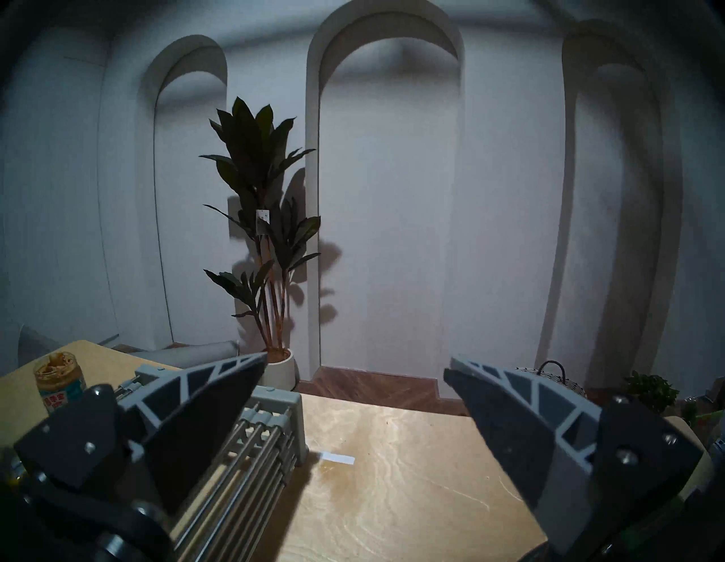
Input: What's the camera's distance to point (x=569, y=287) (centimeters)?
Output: 145.7 cm.
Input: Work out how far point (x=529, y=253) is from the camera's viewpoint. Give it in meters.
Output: 1.304 m.
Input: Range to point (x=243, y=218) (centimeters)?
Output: 145.4 cm.
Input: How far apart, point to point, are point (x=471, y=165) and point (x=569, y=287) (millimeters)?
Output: 909 mm.
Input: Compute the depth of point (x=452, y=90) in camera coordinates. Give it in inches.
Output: 53.4 in.
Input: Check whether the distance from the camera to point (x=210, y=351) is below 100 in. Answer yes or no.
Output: Yes.
